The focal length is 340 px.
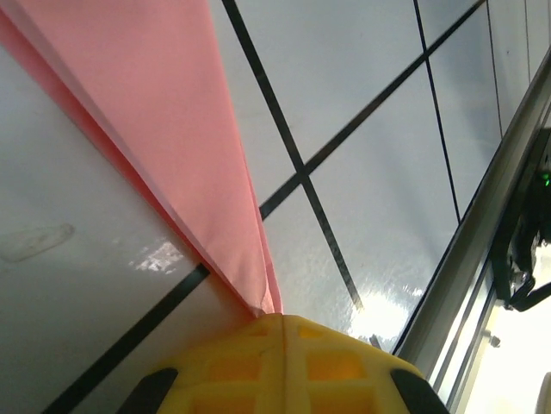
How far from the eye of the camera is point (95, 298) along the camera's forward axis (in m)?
0.07

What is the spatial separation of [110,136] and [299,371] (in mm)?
56

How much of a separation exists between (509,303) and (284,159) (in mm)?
269

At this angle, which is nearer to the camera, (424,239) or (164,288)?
(164,288)

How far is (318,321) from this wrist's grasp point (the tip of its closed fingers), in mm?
24

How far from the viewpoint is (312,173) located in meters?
0.11

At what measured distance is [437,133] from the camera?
0.17 m

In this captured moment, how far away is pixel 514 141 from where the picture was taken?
0.28 meters

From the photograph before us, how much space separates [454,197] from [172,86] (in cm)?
17.6

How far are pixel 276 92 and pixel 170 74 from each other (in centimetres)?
3.5

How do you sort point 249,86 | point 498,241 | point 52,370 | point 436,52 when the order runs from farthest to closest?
point 498,241
point 436,52
point 249,86
point 52,370

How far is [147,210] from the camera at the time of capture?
71 mm

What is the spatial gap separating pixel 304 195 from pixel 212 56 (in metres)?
0.05

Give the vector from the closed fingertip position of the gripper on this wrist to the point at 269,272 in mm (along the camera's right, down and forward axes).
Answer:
(-3, -17, 1)

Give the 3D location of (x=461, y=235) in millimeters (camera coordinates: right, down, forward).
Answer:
(112, 16, 202)

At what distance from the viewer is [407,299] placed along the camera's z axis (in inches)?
6.24

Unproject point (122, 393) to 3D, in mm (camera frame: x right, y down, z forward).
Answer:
(-31, 38, 70)

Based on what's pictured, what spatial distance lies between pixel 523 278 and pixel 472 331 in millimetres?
79

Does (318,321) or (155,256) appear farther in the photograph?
(318,321)

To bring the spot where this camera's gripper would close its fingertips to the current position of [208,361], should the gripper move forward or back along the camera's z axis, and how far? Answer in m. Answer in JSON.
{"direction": "back", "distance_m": 0.024}

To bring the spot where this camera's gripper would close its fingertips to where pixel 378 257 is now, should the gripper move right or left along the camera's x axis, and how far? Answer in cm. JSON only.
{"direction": "right", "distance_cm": 4.1}

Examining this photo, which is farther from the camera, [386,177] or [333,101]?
[386,177]

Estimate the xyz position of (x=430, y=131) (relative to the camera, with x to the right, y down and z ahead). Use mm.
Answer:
(75, -37, 164)

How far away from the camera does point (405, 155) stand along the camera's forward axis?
0.15 meters

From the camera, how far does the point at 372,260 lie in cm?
13.4

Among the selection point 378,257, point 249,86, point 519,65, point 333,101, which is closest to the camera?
point 249,86

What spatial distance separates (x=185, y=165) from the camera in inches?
2.78
